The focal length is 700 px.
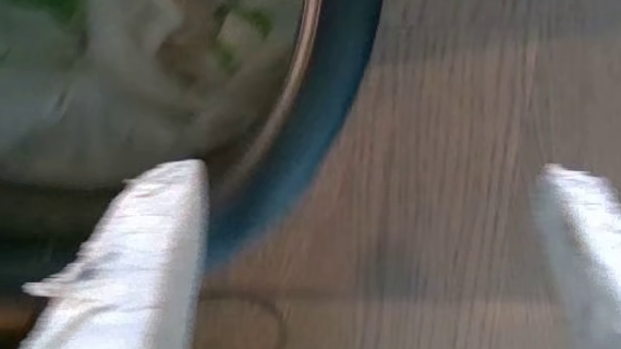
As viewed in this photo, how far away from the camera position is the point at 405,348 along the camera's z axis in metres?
0.614

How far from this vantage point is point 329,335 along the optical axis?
608mm

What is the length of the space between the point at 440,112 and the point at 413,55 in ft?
0.159

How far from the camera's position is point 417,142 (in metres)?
0.542

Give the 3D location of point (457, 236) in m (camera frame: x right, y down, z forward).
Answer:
(0.120, 0.051, 0.573)

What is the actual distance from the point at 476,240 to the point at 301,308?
0.516ft

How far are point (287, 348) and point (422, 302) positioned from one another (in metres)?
0.127

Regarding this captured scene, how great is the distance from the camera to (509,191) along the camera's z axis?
22.00 inches

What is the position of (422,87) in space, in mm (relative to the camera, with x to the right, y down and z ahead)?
(83, -64, 529)

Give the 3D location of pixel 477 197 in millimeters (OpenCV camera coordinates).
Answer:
(133, 19, 560)

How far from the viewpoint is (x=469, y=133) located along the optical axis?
0.540m

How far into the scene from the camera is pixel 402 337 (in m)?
0.609

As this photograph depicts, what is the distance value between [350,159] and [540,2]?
0.585 feet

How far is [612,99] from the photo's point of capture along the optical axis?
53.5 centimetres

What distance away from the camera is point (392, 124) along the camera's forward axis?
0.537m

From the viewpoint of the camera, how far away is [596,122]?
54.1 centimetres
